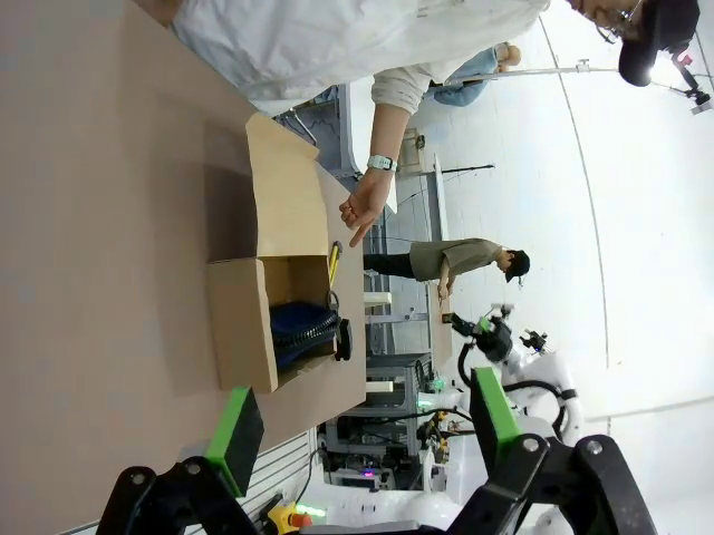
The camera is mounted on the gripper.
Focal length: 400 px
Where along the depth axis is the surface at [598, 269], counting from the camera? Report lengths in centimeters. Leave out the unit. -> 389.0
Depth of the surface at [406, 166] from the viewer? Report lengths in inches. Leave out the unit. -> 178.9
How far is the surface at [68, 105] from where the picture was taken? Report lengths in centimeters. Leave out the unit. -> 30.7
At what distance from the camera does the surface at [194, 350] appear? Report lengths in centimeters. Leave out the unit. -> 49.0
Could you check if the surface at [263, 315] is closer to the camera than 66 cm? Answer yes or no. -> yes
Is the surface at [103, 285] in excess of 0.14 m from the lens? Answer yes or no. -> yes
